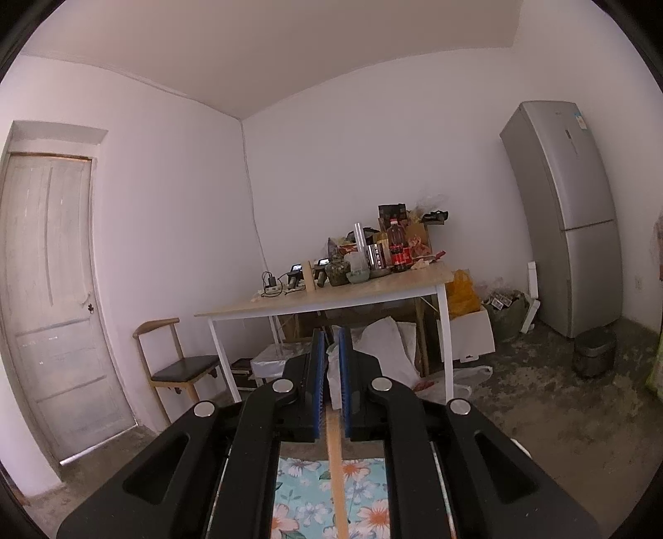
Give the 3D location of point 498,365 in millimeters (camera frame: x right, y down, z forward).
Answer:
(1061, 571, 1260)

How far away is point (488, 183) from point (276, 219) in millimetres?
2011

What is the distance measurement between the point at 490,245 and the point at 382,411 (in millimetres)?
2137

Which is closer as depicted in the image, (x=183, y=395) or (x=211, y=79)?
(x=183, y=395)

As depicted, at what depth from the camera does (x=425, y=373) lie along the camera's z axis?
143.5 cm

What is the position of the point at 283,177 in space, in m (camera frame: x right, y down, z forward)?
(-0.448, -0.976, 2.415)

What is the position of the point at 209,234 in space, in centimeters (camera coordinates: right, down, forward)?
(-101.3, -33.6, 199.7)

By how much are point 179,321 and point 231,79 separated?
226.3cm

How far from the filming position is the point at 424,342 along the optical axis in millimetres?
1478

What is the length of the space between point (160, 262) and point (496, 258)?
2.55 m

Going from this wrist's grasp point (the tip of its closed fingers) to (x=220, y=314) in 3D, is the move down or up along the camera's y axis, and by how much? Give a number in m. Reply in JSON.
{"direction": "down", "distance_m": 0.162}

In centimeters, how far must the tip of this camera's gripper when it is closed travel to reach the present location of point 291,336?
178.0

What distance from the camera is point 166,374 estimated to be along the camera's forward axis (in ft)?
3.92

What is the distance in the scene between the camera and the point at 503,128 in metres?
1.58

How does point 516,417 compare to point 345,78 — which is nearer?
point 516,417

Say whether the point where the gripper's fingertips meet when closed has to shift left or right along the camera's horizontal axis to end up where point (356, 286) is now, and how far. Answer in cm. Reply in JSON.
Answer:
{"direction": "right", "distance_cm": 12.0}

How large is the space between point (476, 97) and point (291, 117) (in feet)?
6.21

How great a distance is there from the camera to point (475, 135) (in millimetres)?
1693

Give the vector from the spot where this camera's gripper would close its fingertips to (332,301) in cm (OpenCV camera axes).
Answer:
(1.3, 6.3, 81.1)

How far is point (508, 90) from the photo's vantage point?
1465 millimetres

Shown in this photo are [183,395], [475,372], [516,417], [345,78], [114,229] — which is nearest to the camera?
[516,417]

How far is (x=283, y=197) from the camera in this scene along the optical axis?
2437mm

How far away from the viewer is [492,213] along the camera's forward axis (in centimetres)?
172.3

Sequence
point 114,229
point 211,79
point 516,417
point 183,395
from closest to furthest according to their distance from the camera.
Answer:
point 516,417 → point 114,229 → point 183,395 → point 211,79

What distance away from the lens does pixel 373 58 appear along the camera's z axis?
1873mm

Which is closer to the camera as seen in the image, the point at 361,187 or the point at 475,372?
the point at 475,372

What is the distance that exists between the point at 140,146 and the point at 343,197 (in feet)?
5.94
